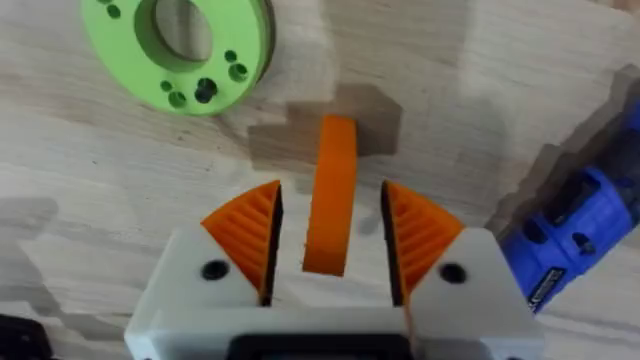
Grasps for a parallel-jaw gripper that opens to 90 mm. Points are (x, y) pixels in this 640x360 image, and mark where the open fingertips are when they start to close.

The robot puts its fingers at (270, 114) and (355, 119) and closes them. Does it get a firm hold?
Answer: No

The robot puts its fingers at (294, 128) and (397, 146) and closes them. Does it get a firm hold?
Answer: No

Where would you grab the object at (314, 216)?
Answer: [[288, 193], [372, 205]]

